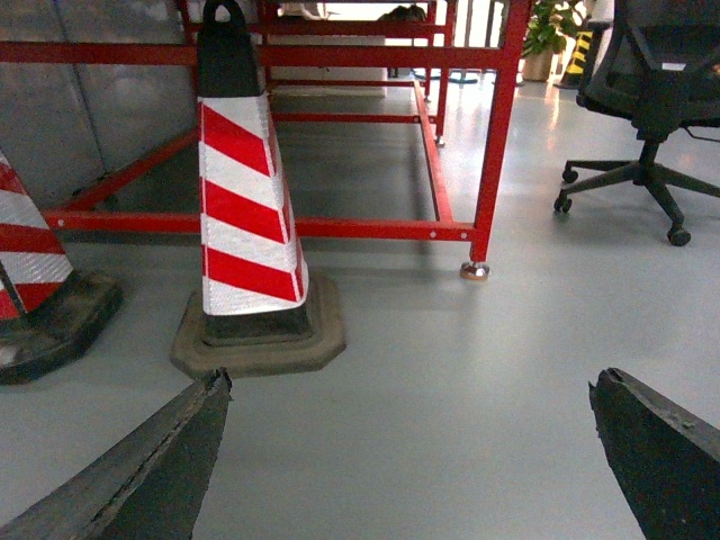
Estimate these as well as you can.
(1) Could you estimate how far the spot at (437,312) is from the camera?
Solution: 1122mm
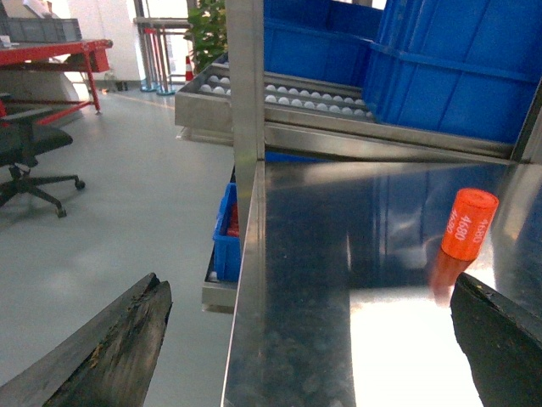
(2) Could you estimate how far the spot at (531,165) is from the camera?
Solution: 741mm
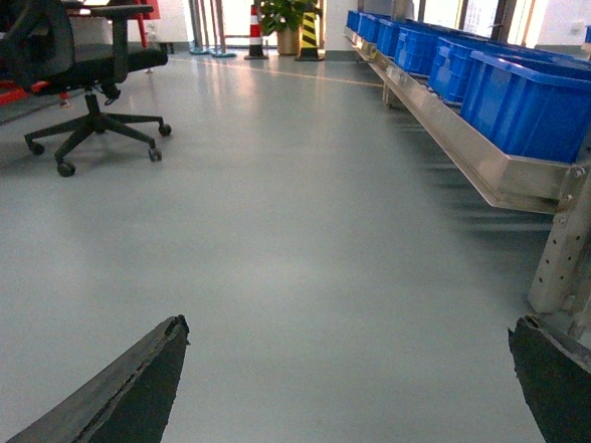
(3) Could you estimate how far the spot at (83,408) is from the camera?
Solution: 70mm
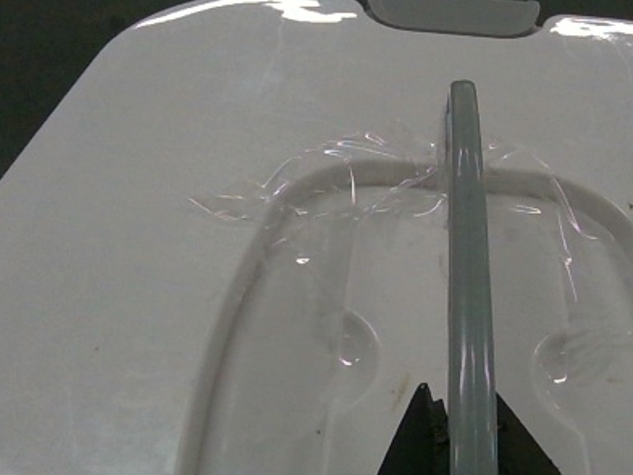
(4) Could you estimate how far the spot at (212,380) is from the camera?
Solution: 131mm
